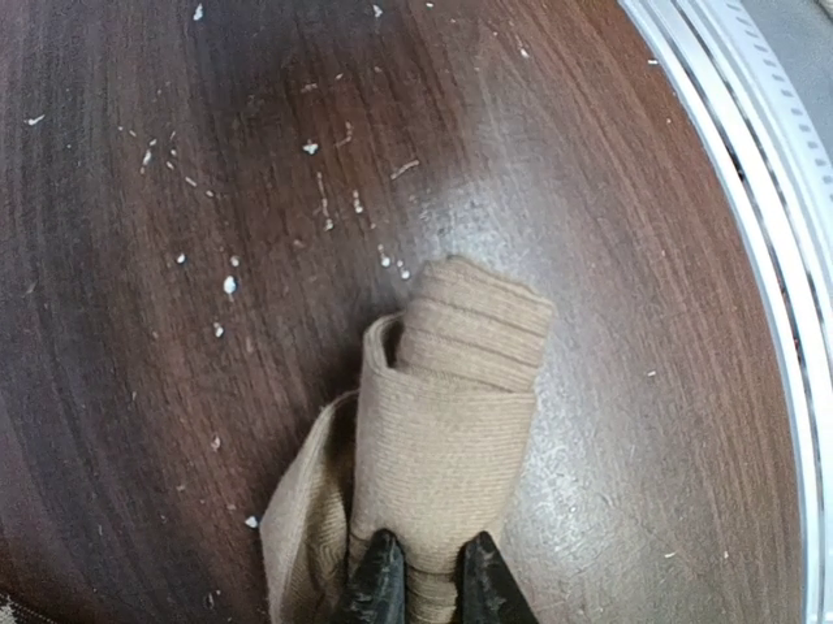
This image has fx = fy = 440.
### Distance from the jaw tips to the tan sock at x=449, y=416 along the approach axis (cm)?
0.5 cm.

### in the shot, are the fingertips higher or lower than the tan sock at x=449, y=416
Lower.

